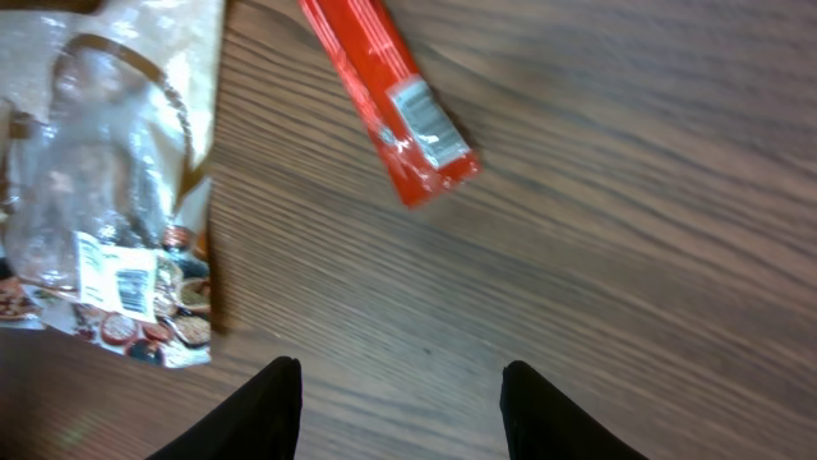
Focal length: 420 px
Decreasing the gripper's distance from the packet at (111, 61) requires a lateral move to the left.
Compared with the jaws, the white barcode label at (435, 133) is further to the right in the image.
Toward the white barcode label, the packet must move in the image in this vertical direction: down.
